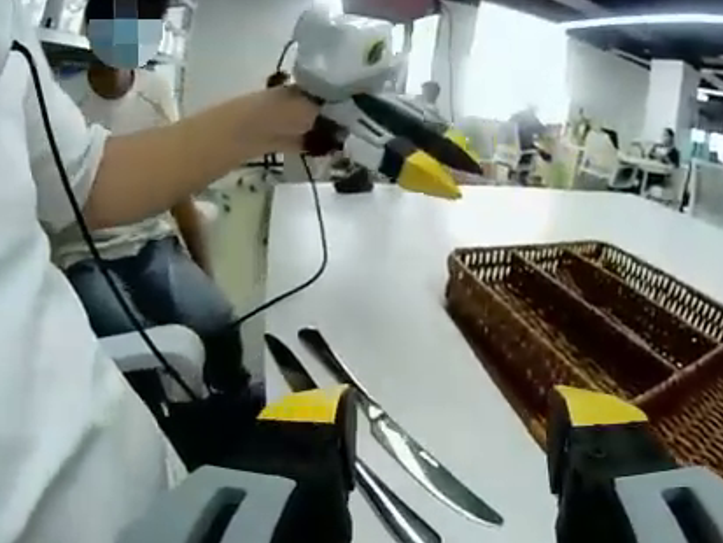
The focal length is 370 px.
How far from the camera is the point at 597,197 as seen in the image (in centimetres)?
96.5

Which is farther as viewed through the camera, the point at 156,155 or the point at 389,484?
the point at 156,155

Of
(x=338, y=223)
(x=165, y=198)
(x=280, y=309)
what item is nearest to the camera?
(x=165, y=198)

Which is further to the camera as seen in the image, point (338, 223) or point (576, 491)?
point (338, 223)

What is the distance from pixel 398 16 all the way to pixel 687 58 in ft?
17.867

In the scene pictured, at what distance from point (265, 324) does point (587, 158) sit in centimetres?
365.4

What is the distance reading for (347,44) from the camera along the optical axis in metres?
0.251

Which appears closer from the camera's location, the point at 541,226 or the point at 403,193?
the point at 541,226

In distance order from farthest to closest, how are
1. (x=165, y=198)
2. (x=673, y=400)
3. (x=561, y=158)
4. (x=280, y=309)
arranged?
(x=561, y=158)
(x=280, y=309)
(x=165, y=198)
(x=673, y=400)

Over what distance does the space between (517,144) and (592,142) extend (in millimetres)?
784

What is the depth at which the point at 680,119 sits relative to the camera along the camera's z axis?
3.378m

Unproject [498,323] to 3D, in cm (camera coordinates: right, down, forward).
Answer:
(11.1, 4.4, 29.1)

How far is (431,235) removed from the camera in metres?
0.571

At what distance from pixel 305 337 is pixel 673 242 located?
2.558ft

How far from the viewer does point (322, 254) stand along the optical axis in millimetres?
483

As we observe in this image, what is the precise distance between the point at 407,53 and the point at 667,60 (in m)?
5.318

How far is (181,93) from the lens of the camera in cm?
334.2

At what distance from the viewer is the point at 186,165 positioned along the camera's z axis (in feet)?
0.981

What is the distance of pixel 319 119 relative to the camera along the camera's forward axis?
29.3 centimetres

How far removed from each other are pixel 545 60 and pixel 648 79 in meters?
2.088

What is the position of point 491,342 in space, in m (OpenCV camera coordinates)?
(0.108, 0.062, 0.300)

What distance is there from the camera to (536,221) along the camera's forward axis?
67.3 cm

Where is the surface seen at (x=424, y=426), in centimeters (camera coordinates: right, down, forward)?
(3.8, 10.5, 23.3)
